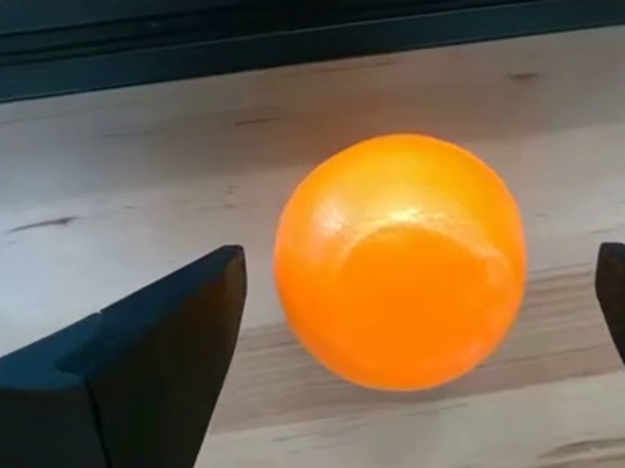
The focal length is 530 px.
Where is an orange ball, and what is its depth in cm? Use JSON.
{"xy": [402, 255], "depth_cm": 9.1}
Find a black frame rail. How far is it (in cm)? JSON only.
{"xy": [49, 44], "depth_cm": 11.4}
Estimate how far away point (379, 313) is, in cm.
9.3
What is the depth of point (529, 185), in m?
0.14
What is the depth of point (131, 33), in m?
0.11
